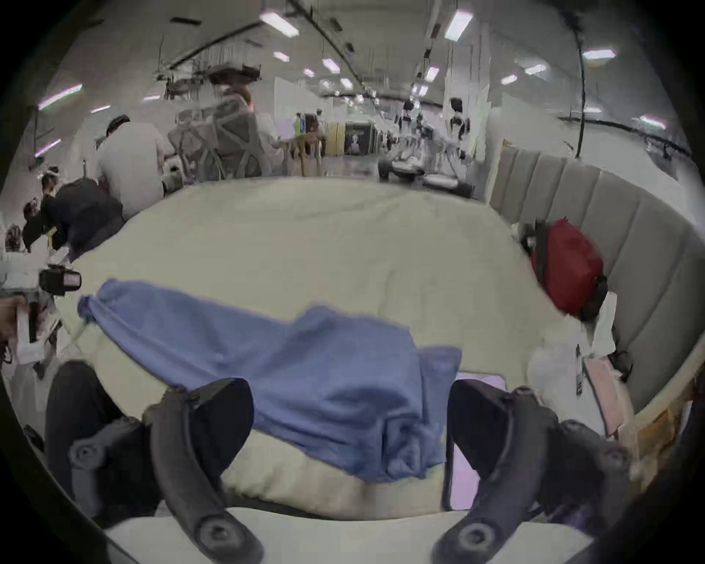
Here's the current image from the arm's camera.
Give me the depth of the point at column 339, row 219.
21.7 in

Give me the depth of the point at column 182, row 335.
8.5 in

Give me the depth of the point at column 381, row 230.
20.2 in

